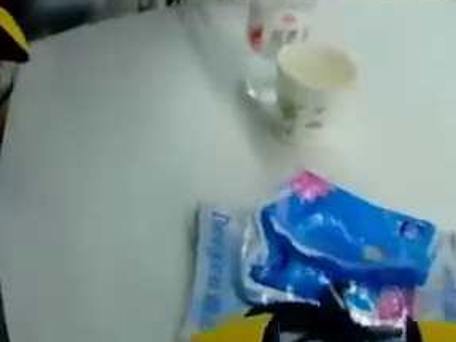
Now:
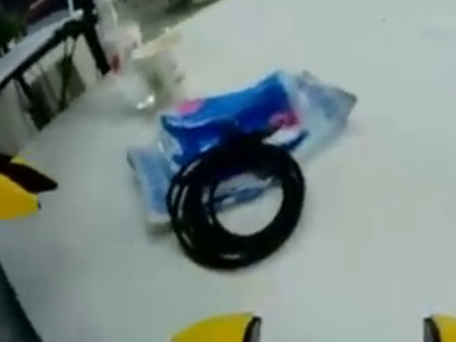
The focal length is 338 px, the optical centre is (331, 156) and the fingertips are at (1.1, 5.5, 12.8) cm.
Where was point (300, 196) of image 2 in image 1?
out of view
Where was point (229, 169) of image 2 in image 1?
[305, 329]
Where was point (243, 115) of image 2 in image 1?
[354, 274]
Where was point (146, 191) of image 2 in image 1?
[200, 284]
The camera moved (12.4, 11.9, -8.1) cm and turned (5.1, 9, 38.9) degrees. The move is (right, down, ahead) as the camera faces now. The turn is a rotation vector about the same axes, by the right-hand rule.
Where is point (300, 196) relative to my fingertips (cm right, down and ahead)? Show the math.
Match in image 1: out of view, so can't triangulate
Depth by eye ≈ 24.4 cm
Right of the camera = (x - centre x) · depth / focal length = (300 - 331) · 24.4 / 338 = -2.2 cm
Down from the camera = (y - centre y) · depth / focal length = (196 - 156) · 24.4 / 338 = 2.9 cm
From the fingertips = (right, down, depth) - fingertips = (-2.2, 2.9, 24.4) - (1.1, 5.5, 12.8) = (-3.3, -2.6, 11.6) cm
Between the fingers? no
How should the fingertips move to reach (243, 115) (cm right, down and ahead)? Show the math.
Match in image 1: (354, 274)
Lens distortion: small
Without the rotation = (354, 274) rotated by (-5.1, -9, -38.9) degrees = (385, 280)
Shift in y = 280 - 115 = 165 px
Pixels from centre = 280 - 156 = 124 px
Depth = (focal length · move down - pixels from centre · move ahead) / shift = (338 · 11.9 - 124 · (-8.1)) / 165 = (4022.2 - (-1004.4)) / 165 = 5026.6 / 165 = 30.5 cm
Right of the camera ≈ -8.1 cm
Down from the camera ≈ -3.8 cm
From the fingertips = (right, down, depth) - fingertips = (-8.1, -3.8, 30.5) - (1.1, 5.5, 12.8) = (-9.2, -9.3, 17.7) cm
Between the fingers? no
